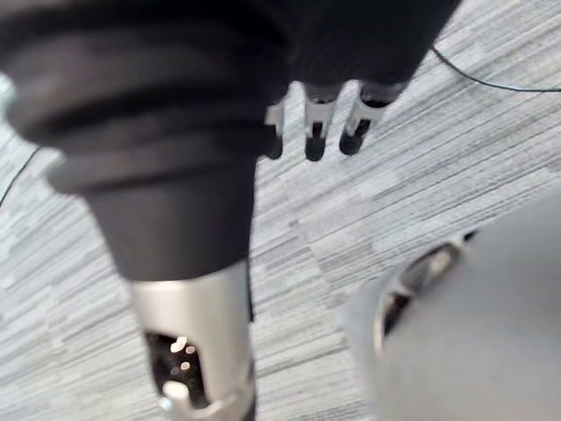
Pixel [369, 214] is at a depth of 52.4 cm.
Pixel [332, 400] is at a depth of 53.0 cm.
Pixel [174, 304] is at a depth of 5.5 cm.
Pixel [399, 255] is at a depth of 49.8 cm.
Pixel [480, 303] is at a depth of 15.2 cm.
